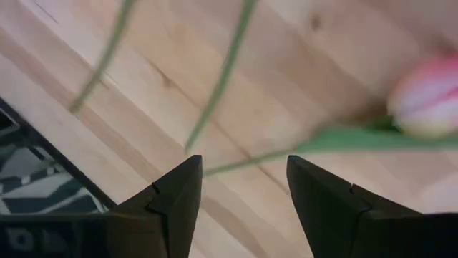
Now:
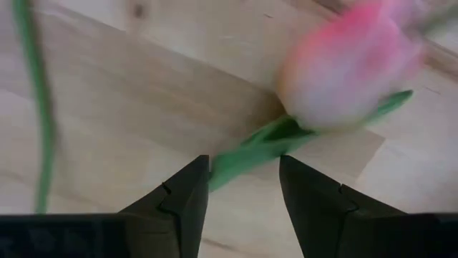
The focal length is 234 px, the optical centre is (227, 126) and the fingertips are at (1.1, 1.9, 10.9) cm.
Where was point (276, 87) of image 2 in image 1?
[387, 92]
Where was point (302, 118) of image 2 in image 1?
[397, 116]
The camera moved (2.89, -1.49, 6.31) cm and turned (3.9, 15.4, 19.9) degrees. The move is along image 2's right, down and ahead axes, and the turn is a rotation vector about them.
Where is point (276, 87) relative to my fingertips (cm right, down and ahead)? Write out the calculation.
Match in image 1: (387, 92)
Lens distortion: too large to triangulate
Depth ≈ 9.8 cm
Right of the camera = (x - centre x) * depth / focal length = (276 - 227) * 9.8 / 234 = 2.1 cm
Down from the camera = (y - centre y) * depth / focal length = (87 - 126) * 9.8 / 234 = -1.6 cm
From the fingertips = (right, down, depth) - fingertips = (2.1, -1.6, 9.8) - (1.1, 1.9, 10.9) = (1.0, -3.5, -1.1) cm
Would the fingertips close on that exact spot? no
